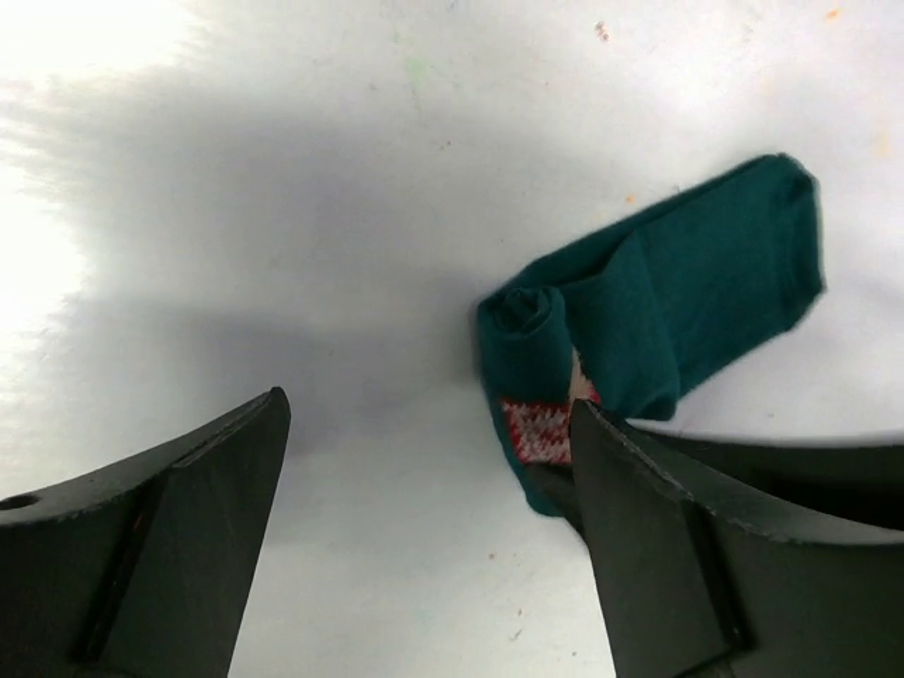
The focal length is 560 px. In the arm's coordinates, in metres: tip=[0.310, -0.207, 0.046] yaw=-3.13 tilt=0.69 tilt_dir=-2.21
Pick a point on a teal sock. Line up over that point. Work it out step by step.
Teal sock: at (660, 297)
Spot straight below the gripper: (380, 359)
Offset right in the picture ≈ 0.113 m
Offset up in the picture ≈ 0.012 m
Picture right, in the arm's axes = (cos(yaw), sin(yaw)) = (cos(-3.13), sin(-3.13)) = (-1.000, -0.012)
Picture up, in the arm's axes = (-sin(yaw), cos(yaw)) = (0.012, -1.000)
Move = offset right × picture right + offset up × picture up = 0.113 × (-1.000, -0.012) + 0.012 × (0.012, -1.000) = (-0.113, -0.013) m
Target = tip + move = (0.310, -0.207) + (-0.113, -0.013) = (0.197, -0.220) m
Length of the move = √((-0.113)² + (-0.013)²) = 0.114 m
Already lined up (within 0.02 m)? 0.114 ≥ 0.02, so no
